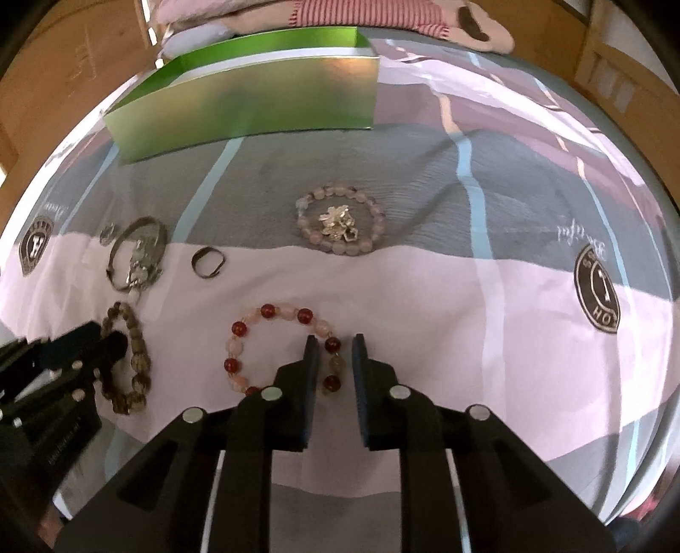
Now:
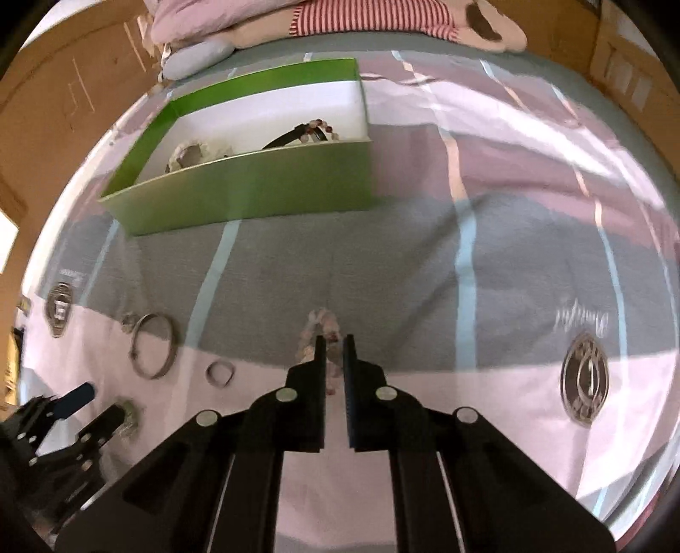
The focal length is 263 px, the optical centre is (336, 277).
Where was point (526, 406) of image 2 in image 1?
[550, 305]
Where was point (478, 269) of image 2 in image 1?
[479, 179]
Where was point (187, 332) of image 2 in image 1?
[175, 229]
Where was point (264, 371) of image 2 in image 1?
[260, 253]
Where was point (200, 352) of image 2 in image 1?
[188, 246]
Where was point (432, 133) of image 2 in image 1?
[424, 89]
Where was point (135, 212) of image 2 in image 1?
[138, 129]
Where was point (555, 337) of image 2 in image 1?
[561, 247]
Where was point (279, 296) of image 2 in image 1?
[283, 188]
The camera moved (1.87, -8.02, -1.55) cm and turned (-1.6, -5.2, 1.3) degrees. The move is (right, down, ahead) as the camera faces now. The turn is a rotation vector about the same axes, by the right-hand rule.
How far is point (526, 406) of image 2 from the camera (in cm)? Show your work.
Same point in image 1: (550, 305)
Lens distortion: too large to triangulate
Estimated depth ≈ 13.3 cm
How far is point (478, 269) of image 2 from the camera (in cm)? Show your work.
Same point in image 1: (479, 179)
Lens distortion: too large to triangulate
Estimated depth ≈ 18.1 cm
